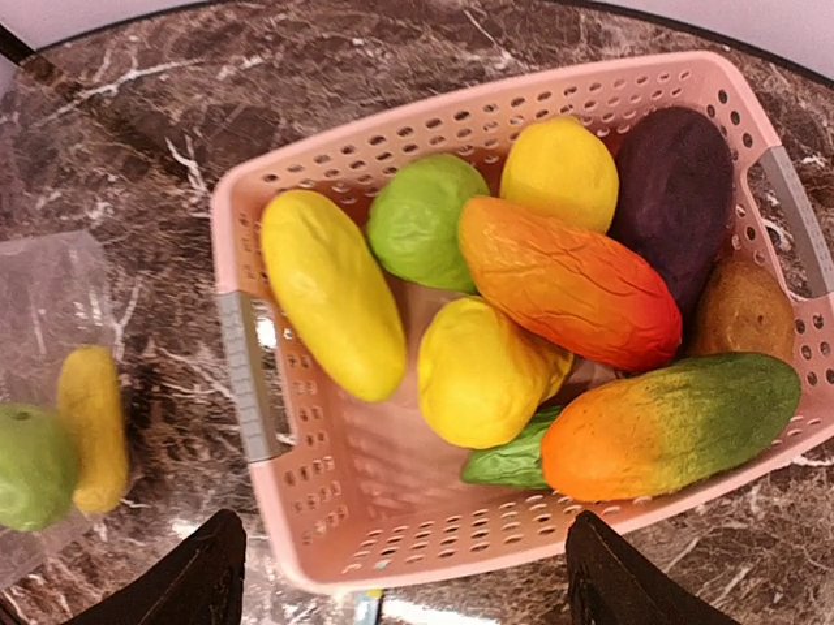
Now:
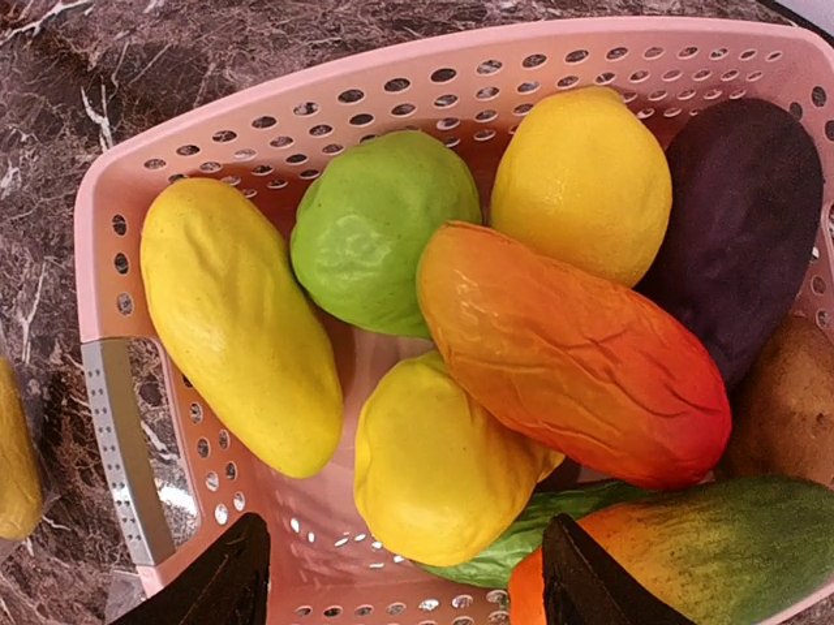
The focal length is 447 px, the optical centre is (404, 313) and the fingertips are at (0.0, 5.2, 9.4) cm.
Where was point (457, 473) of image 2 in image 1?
[494, 357]
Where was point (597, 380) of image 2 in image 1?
[572, 273]
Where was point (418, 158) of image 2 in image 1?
[451, 167]
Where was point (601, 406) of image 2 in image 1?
[579, 292]
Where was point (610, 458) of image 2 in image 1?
[593, 334]
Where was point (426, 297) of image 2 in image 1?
[465, 240]
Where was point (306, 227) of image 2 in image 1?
[382, 213]
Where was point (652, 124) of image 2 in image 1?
[608, 139]
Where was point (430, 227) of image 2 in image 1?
[462, 203]
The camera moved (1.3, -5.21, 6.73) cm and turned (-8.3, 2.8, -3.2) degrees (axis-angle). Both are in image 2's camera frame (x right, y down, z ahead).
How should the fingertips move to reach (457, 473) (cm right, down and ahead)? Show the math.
Match in image 1: (494, 357)
Lens distortion: small
Without the rotation = (494, 357) rotated by (8.3, -2.8, 3.2) degrees = (470, 296)
Disparity in y = 296 − 473 = -177 px
Pixels from centre = 296 − 313 = -17 px
Depth = (focal length × move down − pixels from centre × move ahead) / disparity = (447 × (-5.21) − (-17) × 6.73) / (-177) = (-2328.87 − (-114.41)) / (-177) = -2214.46 / (-177) = 12.5 cm
Right of the camera ≈ 1.5 cm
Down from the camera ≈ 4.7 cm
Offset = (right, down, depth) − fingertips = (1.5, 4.7, 12.5) − (0.0, 5.2, 9.4) = (1.5, -0.5, 3.1) cm
Between the fingers? no
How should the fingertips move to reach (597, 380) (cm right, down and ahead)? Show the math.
Match in image 1: (572, 273)
Lens distortion: small
Without the rotation = (572, 273) rotated by (8.3, -2.8, 3.2) degrees = (555, 217)
Disparity in y = 217 − 380 = -163 px
Pixels from centre = 217 − 313 = -96 px
Depth = (focal length × move down − pixels from centre × move ahead) / disparity = (447 × (-5.21) − (-96) × 6.73) / (-163) = (-2328.87 − (-646.08)) / (-163) = -1682.79 / (-163) = 10.3 cm
Right of the camera ≈ 4.8 cm
Down from the camera ≈ 1.7 cm
Offset = (right, down, depth) − fingertips = (4.8, 1.7, 10.3) − (0.0, 5.2, 9.4) = (4.8, -3.5, 0.9) cm
Between the fingers? no
